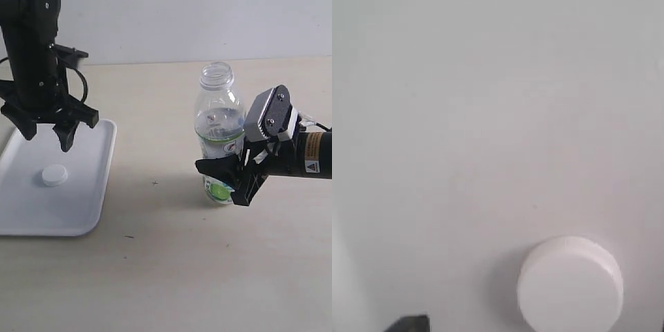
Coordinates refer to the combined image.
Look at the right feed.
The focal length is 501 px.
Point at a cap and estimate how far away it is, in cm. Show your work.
Location: (571, 289)
Opposite edges: (516, 290), (623, 290)
Span in the image = 623 - 516 = 107 px
Physical span ~ 3.9 cm
Distance = focal length * physical span / span in the image = 501 * 3.9 / 107 = 18.3 cm
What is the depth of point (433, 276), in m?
0.20
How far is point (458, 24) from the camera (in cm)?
16.3
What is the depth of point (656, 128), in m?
0.17
